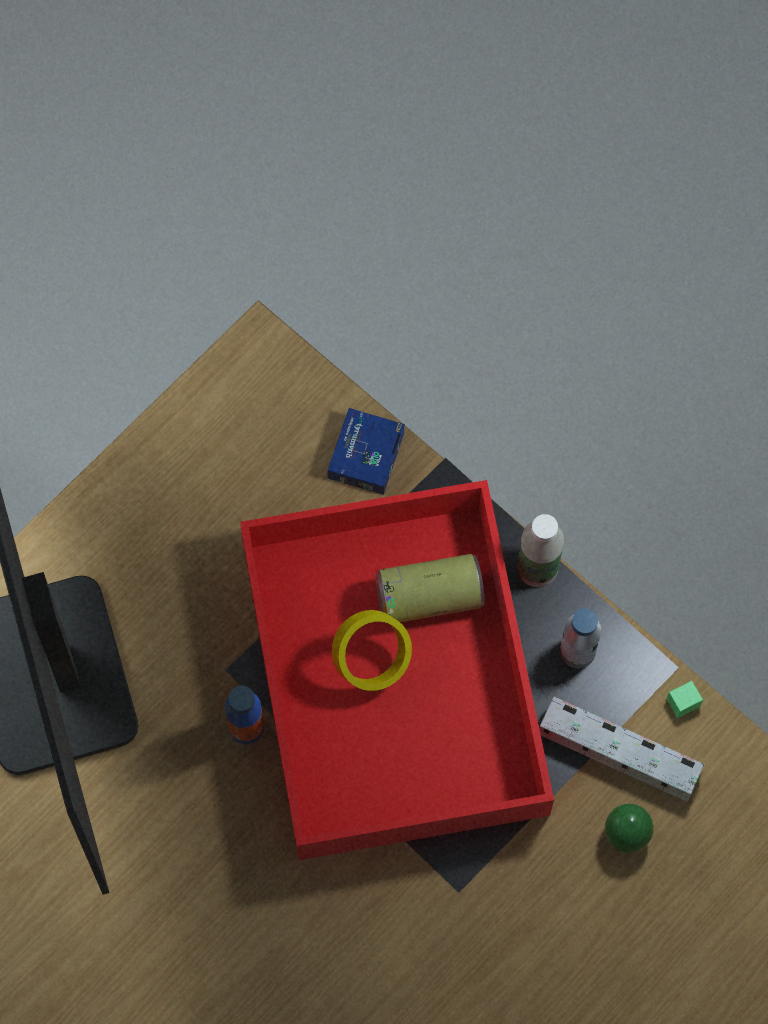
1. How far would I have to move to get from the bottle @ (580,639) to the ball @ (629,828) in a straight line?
0.23 m
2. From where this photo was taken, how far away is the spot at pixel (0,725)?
3.21 m
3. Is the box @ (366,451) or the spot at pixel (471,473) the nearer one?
the box @ (366,451)
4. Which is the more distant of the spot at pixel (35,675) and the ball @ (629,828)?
the ball @ (629,828)
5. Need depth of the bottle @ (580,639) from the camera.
3.16 m
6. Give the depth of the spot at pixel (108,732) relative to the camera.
3.21 m
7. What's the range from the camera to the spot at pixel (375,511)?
3.26 m
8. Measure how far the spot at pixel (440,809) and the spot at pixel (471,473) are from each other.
1.13 m
